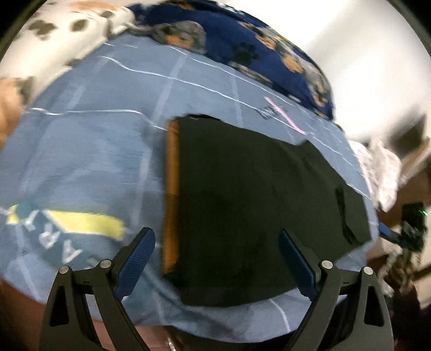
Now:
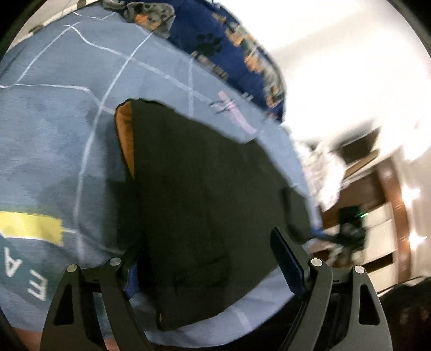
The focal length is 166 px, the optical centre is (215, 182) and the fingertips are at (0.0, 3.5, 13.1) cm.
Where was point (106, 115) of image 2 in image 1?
[159, 132]
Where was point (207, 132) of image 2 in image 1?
[256, 136]
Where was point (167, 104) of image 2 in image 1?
[214, 116]
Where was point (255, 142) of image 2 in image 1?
[306, 143]
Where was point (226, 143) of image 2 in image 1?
[275, 147]
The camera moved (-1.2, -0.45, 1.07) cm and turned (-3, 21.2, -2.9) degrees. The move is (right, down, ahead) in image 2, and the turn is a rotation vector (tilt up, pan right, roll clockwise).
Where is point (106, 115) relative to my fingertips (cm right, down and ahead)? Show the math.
In image 1: (159, 132)
Lens distortion: too large to triangulate
Estimated depth ~ 12.2 cm
Right of the camera ~ -10.4 cm
Down from the camera ~ -6.4 cm
Offset = (right, down, depth) - fingertips = (-10.4, -6.4, 12.2) - (0.0, 3.5, 13.1) = (-10.4, -9.9, -0.9) cm
Would closing now pinch that exact spot? no
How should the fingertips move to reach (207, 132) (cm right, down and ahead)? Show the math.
In image 1: (256, 136)
Lens distortion: too large to triangulate
Estimated depth ~ 19.0 cm
Right of the camera ~ -1.0 cm
Down from the camera ~ -5.9 cm
Offset = (right, down, depth) - fingertips = (-1.0, -5.9, 19.0) - (0.0, 3.5, 13.1) = (-1.0, -9.4, 5.9) cm
Would closing now pinch that exact spot? no
